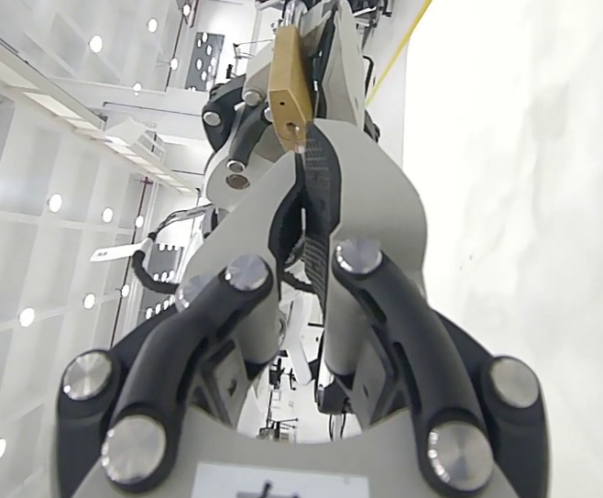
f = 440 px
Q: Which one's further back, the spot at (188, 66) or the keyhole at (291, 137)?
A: It would be the spot at (188, 66).
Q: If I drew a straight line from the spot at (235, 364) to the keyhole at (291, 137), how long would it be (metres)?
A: About 0.096 m.
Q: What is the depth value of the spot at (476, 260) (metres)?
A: Maybe 0.395 m.
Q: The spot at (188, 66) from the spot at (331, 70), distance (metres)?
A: About 6.364 m, straight-line.
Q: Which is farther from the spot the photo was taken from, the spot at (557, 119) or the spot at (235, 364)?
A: The farther one is the spot at (557, 119).
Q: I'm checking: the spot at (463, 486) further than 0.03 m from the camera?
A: yes
